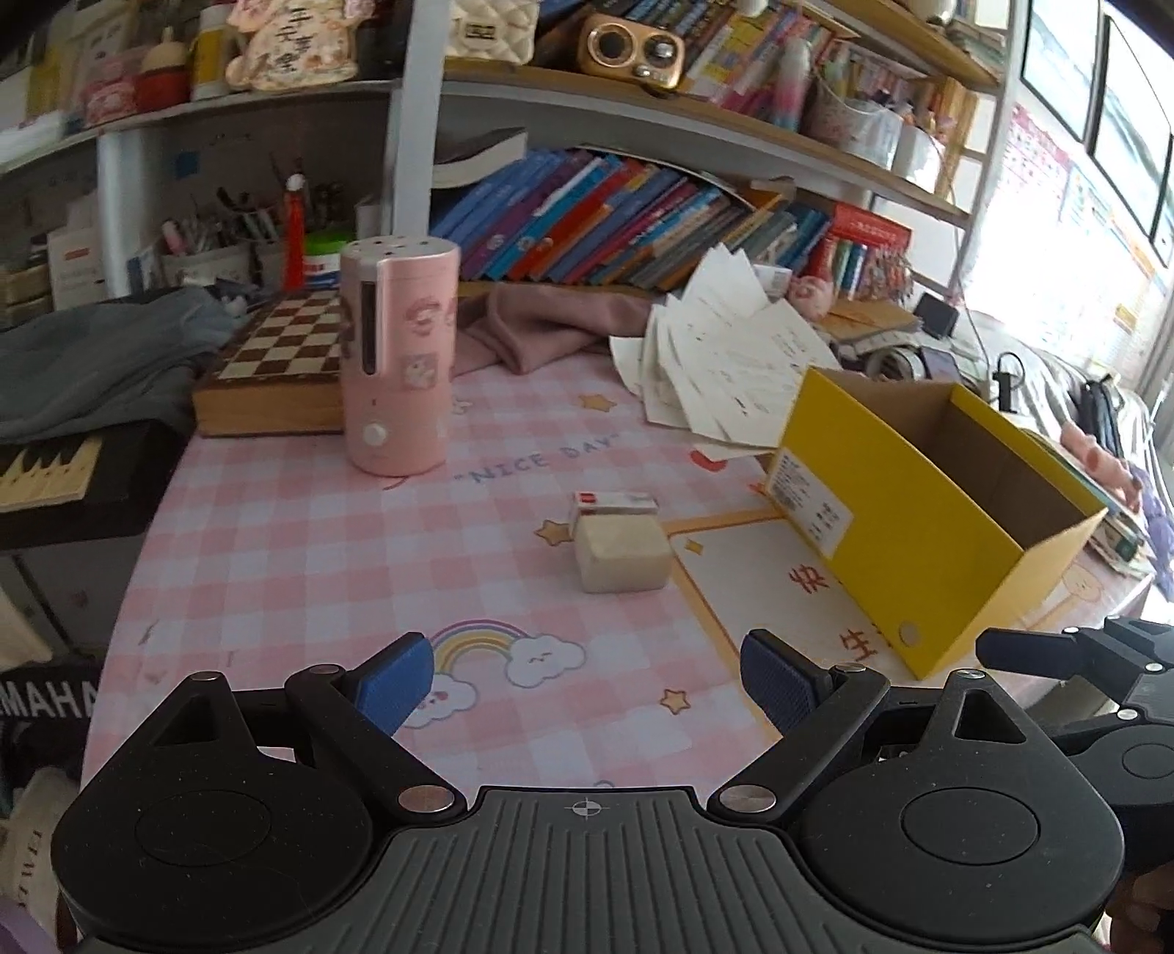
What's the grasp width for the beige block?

My estimate is 5.8cm.

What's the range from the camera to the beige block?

Roughly 32.4cm.

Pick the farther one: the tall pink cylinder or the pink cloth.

It's the pink cloth.

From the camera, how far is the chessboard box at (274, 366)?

40.2cm or so.

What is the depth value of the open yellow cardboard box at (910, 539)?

Estimated at 31.1cm.

